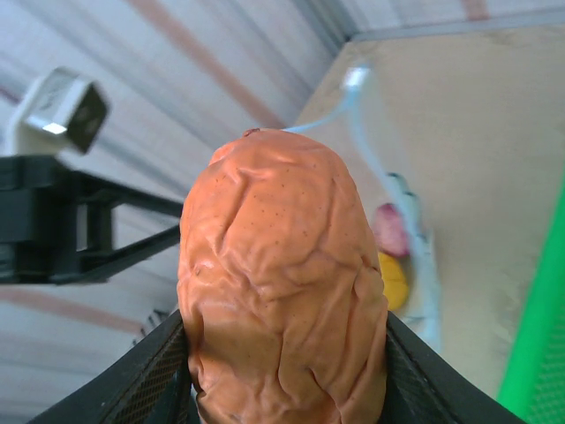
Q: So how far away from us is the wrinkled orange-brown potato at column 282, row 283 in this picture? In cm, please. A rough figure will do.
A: About 7 centimetres.
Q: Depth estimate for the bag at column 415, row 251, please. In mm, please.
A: About 422 millimetres.
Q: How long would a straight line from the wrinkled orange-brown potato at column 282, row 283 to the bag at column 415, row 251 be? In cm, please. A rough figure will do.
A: About 39 centimetres.
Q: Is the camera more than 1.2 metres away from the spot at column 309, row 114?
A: No.
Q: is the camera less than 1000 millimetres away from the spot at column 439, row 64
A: Yes.
